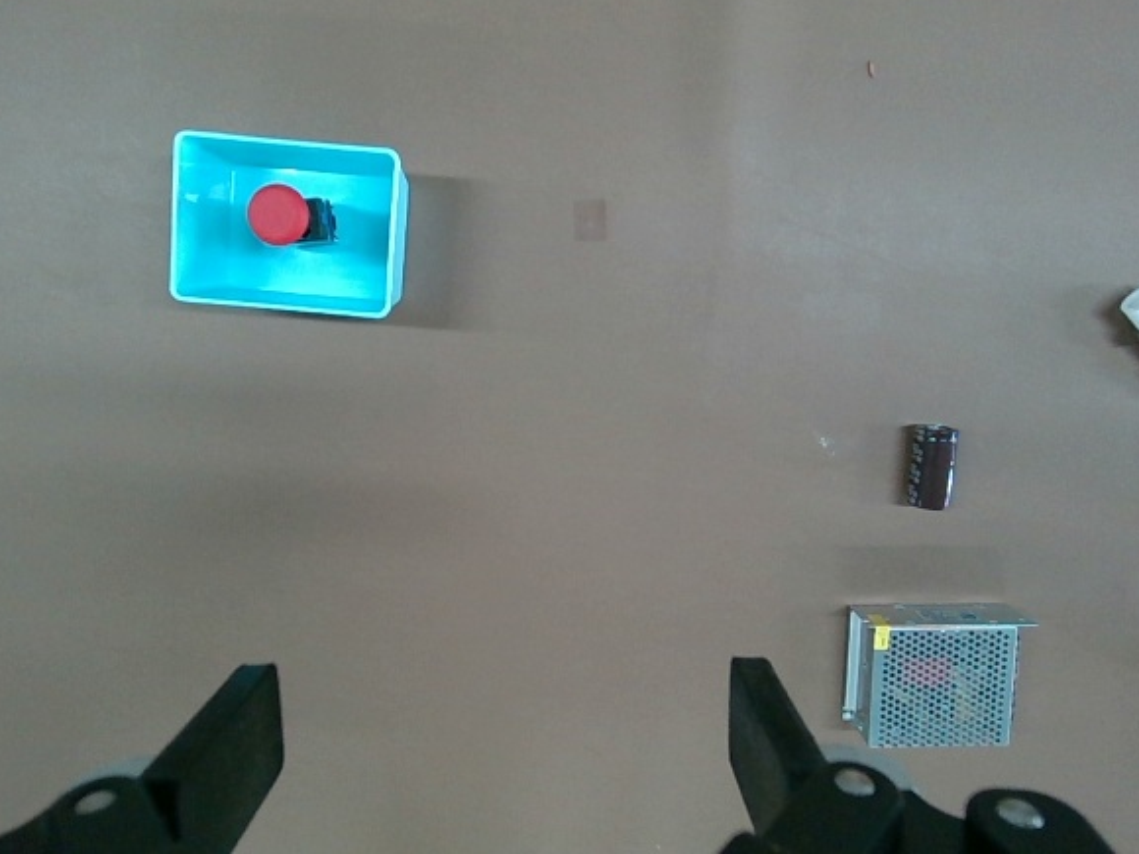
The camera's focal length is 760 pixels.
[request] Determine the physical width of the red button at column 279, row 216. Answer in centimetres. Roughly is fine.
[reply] Something like 4 cm.
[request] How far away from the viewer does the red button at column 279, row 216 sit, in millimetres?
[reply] Roughly 477 mm.
